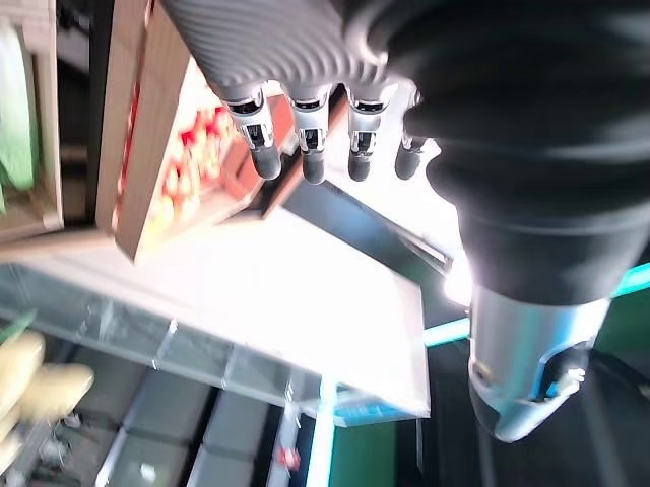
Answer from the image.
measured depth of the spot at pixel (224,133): 0.675 meters
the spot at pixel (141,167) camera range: 0.525 meters
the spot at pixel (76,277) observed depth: 0.827 meters
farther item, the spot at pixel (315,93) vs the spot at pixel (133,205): The spot at pixel (133,205)
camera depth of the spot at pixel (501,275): 0.069 meters
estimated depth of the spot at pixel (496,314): 0.077 meters
